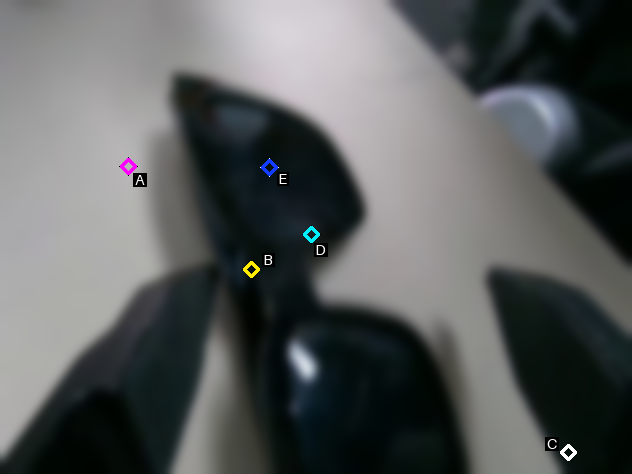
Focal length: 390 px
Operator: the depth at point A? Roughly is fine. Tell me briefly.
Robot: 12 cm from the camera.
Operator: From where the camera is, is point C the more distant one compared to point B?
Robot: no
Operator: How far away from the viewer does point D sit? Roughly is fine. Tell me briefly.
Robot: 11 cm from the camera.
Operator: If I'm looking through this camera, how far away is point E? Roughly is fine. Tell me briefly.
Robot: Estimated at 11 cm.
